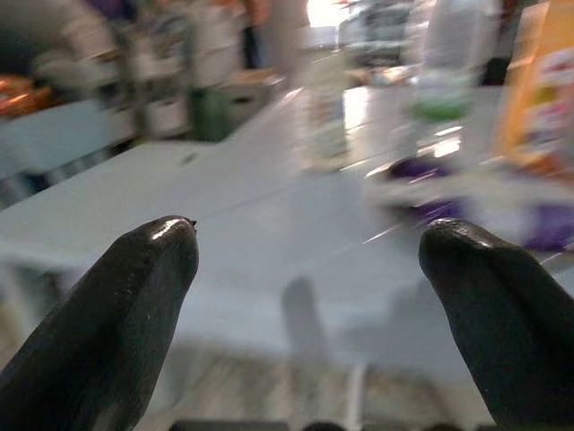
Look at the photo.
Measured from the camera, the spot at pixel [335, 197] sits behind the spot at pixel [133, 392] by 27.7 centimetres.
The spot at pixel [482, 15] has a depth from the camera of 33.7 centimetres.
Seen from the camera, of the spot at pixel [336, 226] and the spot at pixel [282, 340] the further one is the spot at pixel [336, 226].
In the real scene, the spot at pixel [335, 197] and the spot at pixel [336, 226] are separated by 5.6 centimetres, point to point.
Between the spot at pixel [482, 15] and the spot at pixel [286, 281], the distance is 30.8 centimetres.
